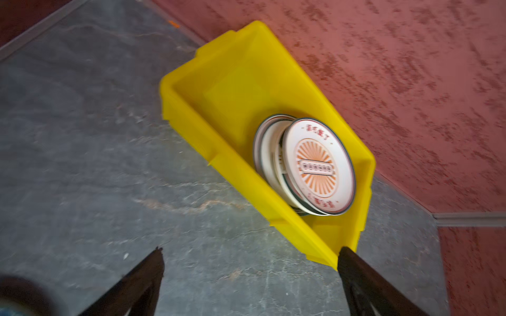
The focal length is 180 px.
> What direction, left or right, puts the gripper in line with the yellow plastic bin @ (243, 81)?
Hmm, left.
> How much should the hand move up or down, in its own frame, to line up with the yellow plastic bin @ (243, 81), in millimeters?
It's 50 millimeters up.
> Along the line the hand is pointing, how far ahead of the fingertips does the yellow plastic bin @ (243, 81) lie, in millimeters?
Roughly 358 millimeters.
